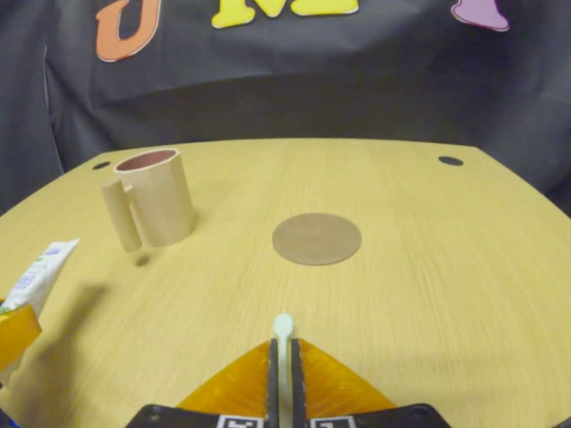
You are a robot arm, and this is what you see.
What's the depth to point (413, 363)?
A. 14.8 centimetres B. 45.0 centimetres C. 25.8 centimetres
A
Which of point (467, 119) and point (55, 157) is the camera farther from?
A. point (55, 157) B. point (467, 119)
A
I want to know how far point (373, 170) is from point (221, 48).
A. 106.6 centimetres B. 51.4 centimetres C. 221.3 centimetres
B
Work out how far point (373, 170) is from the camera's viewpoint.
A. 22.6 centimetres B. 46.5 centimetres
B
Give the depth of point (412, 346) relative to the camera.
A. 10.0 centimetres B. 16.1 centimetres C. 26.0 centimetres D. 6.2 centimetres
B
